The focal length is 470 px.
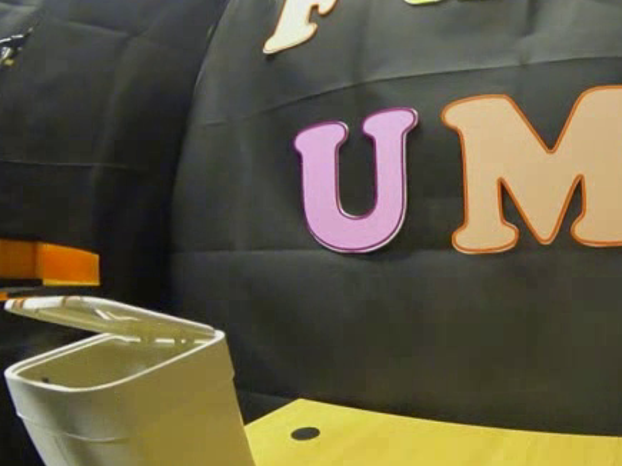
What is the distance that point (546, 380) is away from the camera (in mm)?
667

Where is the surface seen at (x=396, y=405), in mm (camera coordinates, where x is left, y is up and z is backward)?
(-153, -373, -849)

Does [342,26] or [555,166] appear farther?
[342,26]

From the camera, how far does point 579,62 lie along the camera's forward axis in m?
0.683

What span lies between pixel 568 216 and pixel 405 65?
0.490 metres

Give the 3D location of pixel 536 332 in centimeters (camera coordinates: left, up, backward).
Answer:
(-36.5, -18.0, -68.6)

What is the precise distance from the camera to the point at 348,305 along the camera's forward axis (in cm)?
92.5

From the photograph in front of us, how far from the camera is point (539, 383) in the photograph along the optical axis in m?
0.674

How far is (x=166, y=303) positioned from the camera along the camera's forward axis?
130.6 cm

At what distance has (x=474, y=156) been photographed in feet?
2.580

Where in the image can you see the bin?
(158, 460)

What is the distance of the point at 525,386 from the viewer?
69.0 cm

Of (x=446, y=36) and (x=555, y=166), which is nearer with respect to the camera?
(x=555, y=166)

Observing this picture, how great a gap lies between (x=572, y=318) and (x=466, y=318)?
0.187m

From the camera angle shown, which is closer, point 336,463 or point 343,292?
point 336,463

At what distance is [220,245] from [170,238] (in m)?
0.247

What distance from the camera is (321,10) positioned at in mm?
1136

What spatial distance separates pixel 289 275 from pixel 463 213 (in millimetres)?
410
